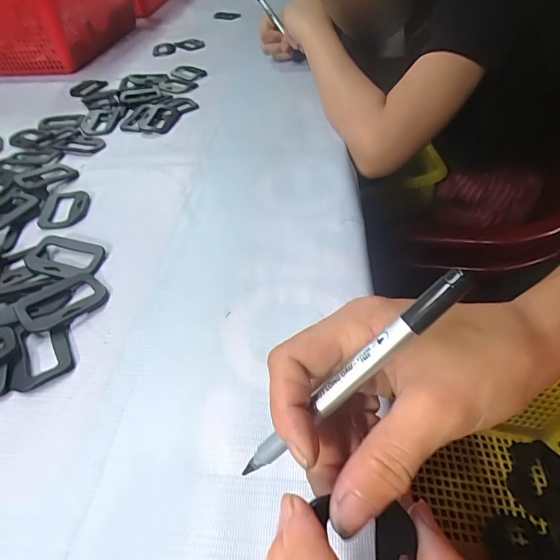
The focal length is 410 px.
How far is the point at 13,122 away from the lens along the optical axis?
587 mm

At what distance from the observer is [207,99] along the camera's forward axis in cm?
57.8

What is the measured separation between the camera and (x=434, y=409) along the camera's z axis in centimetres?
14.5

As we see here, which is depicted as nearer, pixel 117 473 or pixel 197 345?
pixel 117 473

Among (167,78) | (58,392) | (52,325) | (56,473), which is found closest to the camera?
(56,473)

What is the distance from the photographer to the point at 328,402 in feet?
0.524

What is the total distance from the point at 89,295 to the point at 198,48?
0.622m

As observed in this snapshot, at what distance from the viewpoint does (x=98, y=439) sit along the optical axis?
0.774 feet

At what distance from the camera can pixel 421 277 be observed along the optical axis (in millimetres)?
688

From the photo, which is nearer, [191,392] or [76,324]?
[191,392]

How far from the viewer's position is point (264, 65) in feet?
2.142

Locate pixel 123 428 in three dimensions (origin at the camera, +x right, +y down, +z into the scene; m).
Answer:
(-0.092, 0.088, 0.239)

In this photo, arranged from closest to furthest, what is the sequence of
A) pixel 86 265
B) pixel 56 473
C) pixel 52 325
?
1. pixel 56 473
2. pixel 52 325
3. pixel 86 265

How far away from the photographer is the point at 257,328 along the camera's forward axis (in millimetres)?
287

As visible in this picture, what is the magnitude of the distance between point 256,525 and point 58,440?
0.127 m

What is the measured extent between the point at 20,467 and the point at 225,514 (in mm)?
122

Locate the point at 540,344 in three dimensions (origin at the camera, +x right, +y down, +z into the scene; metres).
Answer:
(0.103, 0.025, 0.160)

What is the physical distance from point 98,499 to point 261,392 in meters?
0.103

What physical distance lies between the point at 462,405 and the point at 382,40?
122.5 centimetres

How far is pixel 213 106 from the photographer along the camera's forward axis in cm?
55.5

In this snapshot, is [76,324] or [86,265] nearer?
[76,324]

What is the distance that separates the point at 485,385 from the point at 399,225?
1.901 feet

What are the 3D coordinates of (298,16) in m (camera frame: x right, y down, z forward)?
(0.025, -0.358, 0.552)
